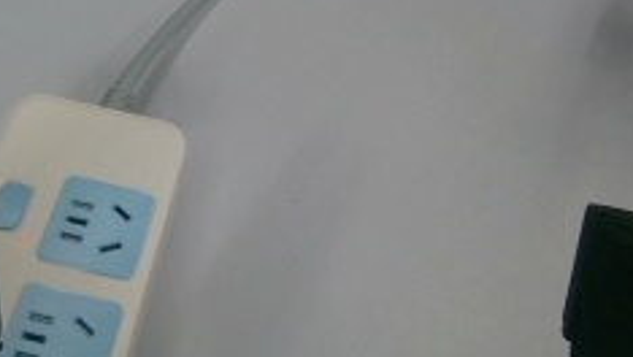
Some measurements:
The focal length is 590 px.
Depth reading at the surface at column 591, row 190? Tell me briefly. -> 291 mm or so.
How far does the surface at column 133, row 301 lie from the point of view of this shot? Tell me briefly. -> Looks like 188 mm.
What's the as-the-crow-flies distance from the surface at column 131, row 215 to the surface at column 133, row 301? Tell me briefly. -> They're about 32 mm apart.
